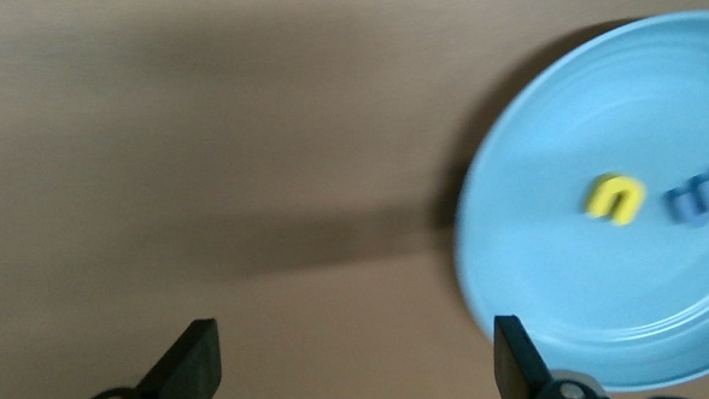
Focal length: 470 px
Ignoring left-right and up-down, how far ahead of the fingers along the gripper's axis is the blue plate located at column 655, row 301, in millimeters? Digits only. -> 88
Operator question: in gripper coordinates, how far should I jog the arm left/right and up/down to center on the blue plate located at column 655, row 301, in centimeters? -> right: 16.0, down: 3.3
